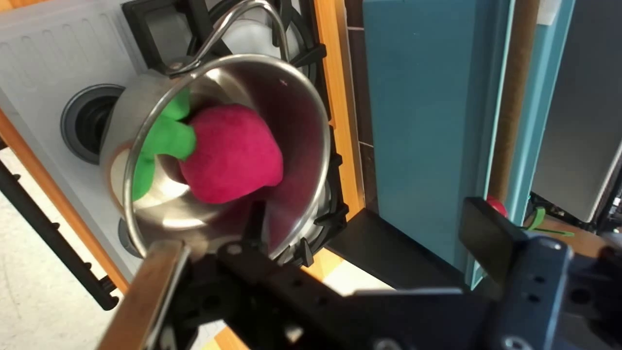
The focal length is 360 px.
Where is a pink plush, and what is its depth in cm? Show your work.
Position in the image: (232, 166)
Edge pixels: (181, 167), (272, 136)
Apparent size = √((272 - 181)² + (167 - 136)²) = 96 px
Real size ≈ 6.1 cm
Depth = focal length × real size / apparent size = 360 × 6.1 / 96 = 22.9 cm
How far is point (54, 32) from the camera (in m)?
0.181
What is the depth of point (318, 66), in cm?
32.7
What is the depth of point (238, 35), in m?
0.247
